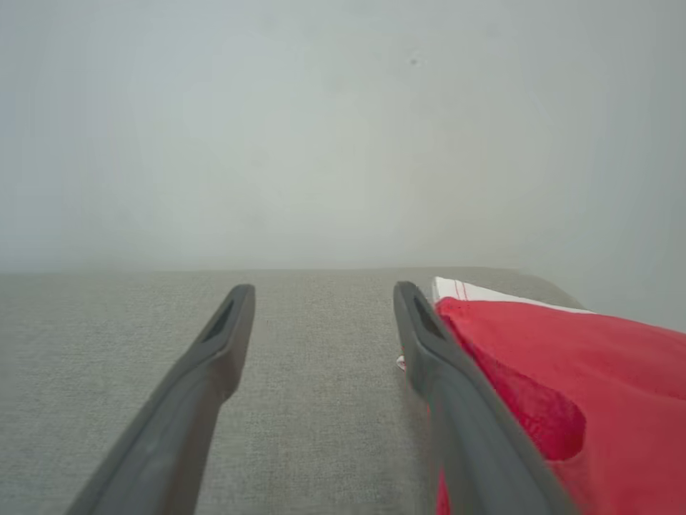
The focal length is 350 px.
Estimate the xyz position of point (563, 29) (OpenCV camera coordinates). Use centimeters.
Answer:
(23.1, -23.9, 36.1)

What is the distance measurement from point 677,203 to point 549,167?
7.78 inches

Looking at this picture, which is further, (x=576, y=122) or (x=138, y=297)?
(x=576, y=122)

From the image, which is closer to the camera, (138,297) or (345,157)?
(138,297)

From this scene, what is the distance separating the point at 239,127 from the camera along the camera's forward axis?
39.5 cm

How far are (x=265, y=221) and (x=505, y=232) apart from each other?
323mm

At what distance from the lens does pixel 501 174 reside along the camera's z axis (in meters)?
0.44

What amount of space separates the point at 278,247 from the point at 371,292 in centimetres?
19.6

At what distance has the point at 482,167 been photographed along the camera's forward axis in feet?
1.43

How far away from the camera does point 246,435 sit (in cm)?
18.5

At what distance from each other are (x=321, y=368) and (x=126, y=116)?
13.98 inches

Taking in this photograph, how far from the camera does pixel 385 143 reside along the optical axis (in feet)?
1.36

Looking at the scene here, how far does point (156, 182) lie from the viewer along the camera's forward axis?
16.47 inches

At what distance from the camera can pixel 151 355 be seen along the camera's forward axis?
22.1 cm

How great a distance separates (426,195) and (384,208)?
55mm

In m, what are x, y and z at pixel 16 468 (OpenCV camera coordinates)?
(-0.152, 0.099, 0.153)

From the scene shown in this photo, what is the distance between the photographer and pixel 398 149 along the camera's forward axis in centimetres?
42.0

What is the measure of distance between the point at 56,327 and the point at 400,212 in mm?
370

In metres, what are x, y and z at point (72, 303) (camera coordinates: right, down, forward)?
(-0.205, 0.035, 0.256)

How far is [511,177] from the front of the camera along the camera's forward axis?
1.456 ft

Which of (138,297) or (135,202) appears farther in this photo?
(135,202)
